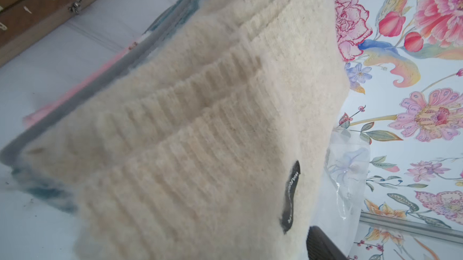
### Along the gripper's pointing direction, how far is the fingertip plane from the checkered board at (38, 9)?
~14.7 centimeters.

### Camera view: the checkered board at (38, 9) left or right of the gripper?
Left.

### In image space from the wrist cam, does the gripper go up or down toward the checkered board at (38, 9)?
Up.

